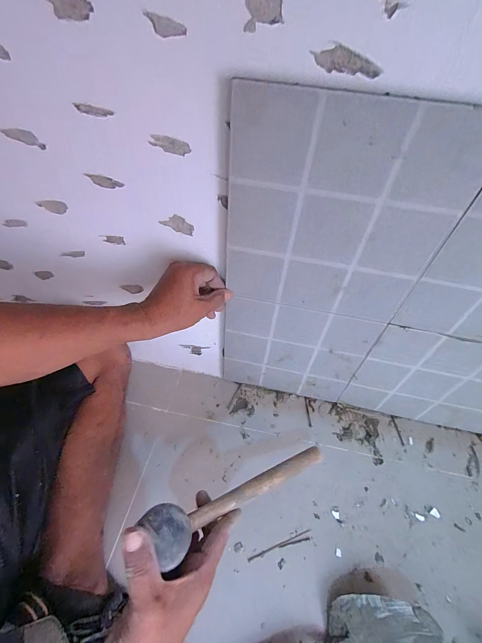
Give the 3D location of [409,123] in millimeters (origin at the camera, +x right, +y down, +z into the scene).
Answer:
(147, -172, 263)

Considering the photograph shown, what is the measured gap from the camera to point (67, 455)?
392mm

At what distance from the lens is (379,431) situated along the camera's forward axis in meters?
0.564

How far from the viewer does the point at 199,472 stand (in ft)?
1.628

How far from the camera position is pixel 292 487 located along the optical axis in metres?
0.484

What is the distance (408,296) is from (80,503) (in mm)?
545

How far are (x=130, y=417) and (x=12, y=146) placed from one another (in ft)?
1.493

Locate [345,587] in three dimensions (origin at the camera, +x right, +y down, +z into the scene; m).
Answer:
(0.155, 0.396, 0.390)

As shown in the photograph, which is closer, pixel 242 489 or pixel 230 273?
pixel 242 489

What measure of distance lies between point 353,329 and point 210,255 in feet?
0.813

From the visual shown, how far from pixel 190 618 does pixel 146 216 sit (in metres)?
0.453

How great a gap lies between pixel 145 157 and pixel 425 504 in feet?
2.252

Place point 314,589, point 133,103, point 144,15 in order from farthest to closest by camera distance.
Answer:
point 314,589 → point 133,103 → point 144,15

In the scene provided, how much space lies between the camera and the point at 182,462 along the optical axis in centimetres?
50.5

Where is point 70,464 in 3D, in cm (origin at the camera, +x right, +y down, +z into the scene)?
(-24.9, 20.8, 39.1)

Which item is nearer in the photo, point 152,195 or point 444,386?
point 152,195

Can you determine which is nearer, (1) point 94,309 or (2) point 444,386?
(1) point 94,309

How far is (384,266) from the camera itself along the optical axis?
361 mm

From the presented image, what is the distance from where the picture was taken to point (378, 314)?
0.416 metres

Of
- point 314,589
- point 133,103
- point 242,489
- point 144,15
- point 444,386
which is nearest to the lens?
point 144,15

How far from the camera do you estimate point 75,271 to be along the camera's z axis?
1.637ft

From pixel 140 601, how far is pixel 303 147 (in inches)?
16.86

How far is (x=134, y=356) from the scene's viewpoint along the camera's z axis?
642 millimetres
